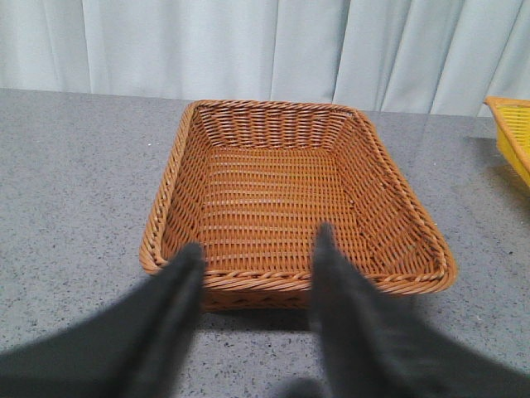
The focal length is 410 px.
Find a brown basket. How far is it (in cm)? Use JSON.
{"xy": [258, 172], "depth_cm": 51.8}
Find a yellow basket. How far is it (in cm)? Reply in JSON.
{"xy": [510, 112], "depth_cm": 60.8}
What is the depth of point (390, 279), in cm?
29.5
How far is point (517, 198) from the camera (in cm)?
53.1
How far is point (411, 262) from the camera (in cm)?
34.7
